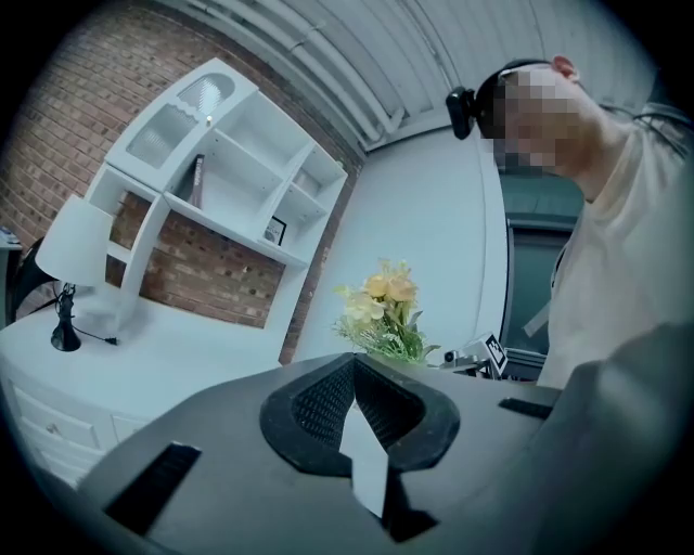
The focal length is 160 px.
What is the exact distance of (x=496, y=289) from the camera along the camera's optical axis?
0.51 meters

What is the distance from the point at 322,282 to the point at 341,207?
25.97 inches

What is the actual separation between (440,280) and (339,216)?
96.8 centimetres

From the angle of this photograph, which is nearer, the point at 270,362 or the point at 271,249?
the point at 271,249

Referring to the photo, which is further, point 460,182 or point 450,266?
point 460,182

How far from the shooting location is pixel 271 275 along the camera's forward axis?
0.97 meters

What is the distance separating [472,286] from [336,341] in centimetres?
78.9

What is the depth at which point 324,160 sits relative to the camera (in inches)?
32.95

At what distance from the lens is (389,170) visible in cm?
121.3

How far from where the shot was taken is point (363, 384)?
92 mm

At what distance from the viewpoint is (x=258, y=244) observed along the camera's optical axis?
0.64 m

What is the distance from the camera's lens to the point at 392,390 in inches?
2.73

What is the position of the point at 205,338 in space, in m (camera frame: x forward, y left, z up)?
(0.602, 0.674, -0.297)

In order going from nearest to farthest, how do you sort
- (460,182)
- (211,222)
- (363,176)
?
(211,222), (460,182), (363,176)

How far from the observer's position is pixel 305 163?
88.9cm

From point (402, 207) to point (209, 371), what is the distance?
1445 mm

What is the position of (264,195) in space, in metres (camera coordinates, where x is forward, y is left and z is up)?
(0.804, 0.469, 0.453)

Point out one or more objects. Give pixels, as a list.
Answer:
- flowers [382, 309]
